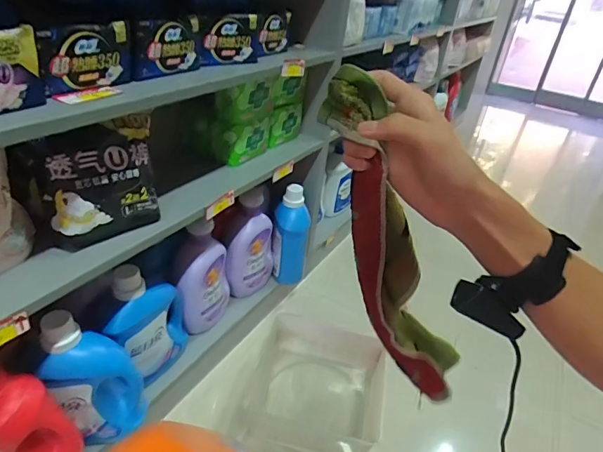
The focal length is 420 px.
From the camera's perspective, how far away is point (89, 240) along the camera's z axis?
669 millimetres

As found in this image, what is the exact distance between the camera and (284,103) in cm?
110.0

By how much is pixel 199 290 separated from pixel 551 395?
0.868m

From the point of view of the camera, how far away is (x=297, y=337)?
1135 mm

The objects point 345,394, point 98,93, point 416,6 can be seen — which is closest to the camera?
point 98,93

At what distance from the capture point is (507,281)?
1.219 ft

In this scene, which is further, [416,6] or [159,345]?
[416,6]

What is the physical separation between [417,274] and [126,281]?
58.2 cm

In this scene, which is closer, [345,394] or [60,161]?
[60,161]

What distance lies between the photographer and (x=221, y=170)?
37.94 inches

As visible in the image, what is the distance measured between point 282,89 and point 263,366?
2.387ft

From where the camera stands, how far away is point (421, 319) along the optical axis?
3.554ft

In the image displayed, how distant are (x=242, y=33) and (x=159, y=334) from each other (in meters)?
0.633

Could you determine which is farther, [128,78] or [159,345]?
[159,345]

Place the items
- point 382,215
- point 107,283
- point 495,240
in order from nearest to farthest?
point 495,240, point 382,215, point 107,283

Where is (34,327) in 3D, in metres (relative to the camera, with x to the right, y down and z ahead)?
(-0.436, 0.166, 0.679)

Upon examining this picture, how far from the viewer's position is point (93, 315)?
79.5cm

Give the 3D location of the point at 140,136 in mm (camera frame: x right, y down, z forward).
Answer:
(-269, -149, 693)

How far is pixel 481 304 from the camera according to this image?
381 millimetres

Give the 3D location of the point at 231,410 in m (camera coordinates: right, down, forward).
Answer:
(-0.183, 0.484, 1.088)

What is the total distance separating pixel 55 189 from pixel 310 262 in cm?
99.0

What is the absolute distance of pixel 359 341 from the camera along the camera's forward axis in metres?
1.139

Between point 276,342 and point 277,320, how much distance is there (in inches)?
2.46
